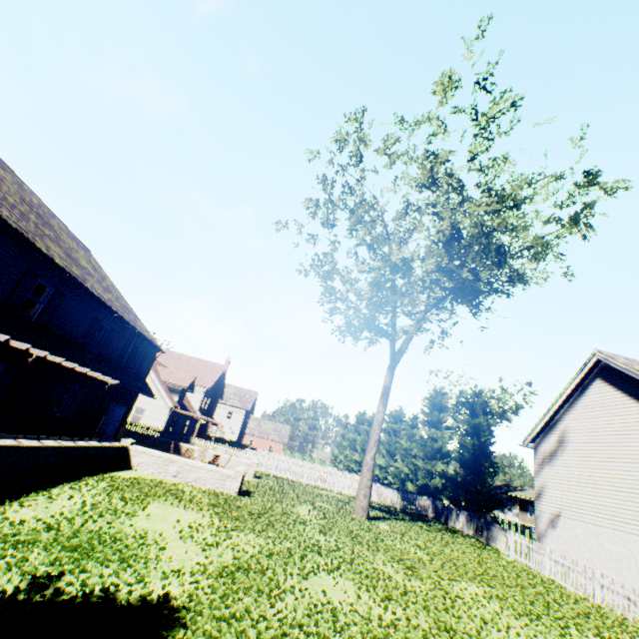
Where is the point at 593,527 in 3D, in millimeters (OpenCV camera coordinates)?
(12271, 9320, 14305)

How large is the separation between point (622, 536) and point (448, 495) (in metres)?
18.0

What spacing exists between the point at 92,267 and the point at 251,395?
155 ft

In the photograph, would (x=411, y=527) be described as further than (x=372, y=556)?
Yes

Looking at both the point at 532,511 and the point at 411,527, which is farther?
the point at 532,511

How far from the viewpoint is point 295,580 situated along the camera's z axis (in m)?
7.21

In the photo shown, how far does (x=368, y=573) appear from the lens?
8430 millimetres

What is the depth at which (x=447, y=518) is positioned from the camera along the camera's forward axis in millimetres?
24484

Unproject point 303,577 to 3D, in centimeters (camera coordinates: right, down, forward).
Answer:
(-38, 597, 739)

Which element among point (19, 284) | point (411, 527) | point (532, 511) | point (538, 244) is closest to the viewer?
point (19, 284)

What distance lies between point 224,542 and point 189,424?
33.9m

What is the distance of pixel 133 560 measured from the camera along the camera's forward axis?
6.41 meters

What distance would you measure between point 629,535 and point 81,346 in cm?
2606

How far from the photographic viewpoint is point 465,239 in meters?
18.8

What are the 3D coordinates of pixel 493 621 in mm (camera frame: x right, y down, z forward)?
(4090, 7090, 7500)

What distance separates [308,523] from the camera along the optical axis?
39.1 feet

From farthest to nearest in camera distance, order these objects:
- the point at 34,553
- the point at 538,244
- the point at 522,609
the point at 538,244, the point at 522,609, the point at 34,553

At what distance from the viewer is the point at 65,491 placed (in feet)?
28.5

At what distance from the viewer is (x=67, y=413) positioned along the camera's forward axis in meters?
16.9

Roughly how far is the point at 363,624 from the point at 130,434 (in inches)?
872

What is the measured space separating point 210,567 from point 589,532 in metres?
16.9

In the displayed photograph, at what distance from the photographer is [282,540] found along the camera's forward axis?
930cm

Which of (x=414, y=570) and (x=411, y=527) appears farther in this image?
(x=411, y=527)
